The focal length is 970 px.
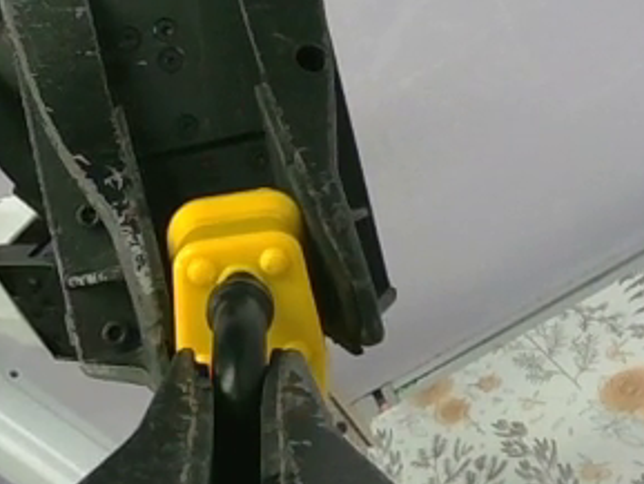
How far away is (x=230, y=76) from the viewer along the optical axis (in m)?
0.252

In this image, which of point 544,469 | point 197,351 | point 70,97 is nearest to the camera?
point 197,351

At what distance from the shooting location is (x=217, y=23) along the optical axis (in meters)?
0.251

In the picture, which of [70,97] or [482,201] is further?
[482,201]

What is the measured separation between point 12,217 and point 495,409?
46.3 centimetres

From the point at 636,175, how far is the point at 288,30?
2.370 ft

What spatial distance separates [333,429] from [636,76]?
81.0 cm

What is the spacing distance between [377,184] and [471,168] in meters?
0.084

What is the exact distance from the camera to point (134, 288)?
0.196 m

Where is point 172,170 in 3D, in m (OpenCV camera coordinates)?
(-0.039, -0.018, 0.248)

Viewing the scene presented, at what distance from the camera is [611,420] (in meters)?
0.702

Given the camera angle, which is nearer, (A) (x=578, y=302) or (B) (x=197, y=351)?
(B) (x=197, y=351)

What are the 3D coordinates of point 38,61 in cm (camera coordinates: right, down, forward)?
(-6.8, -4.3, 22.7)

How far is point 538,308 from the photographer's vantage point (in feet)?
2.874

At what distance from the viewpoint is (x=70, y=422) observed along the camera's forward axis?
22.40 inches

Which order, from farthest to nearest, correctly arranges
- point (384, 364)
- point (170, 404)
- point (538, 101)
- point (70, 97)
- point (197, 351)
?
point (384, 364) → point (538, 101) → point (70, 97) → point (197, 351) → point (170, 404)

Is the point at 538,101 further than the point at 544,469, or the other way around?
the point at 538,101

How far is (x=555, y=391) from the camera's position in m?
0.752

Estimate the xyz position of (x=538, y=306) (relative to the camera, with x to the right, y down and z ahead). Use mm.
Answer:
(191, 58, 881)

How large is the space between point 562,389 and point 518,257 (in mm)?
185

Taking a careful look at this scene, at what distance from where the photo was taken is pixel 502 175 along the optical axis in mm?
868

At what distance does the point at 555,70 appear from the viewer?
2.747 ft

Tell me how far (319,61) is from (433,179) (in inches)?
24.83
